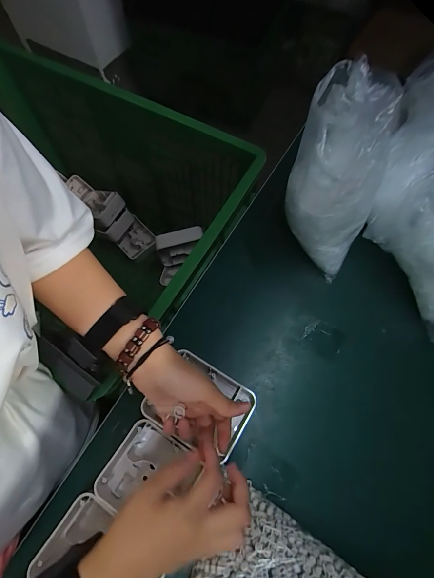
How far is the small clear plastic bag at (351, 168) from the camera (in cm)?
40.7
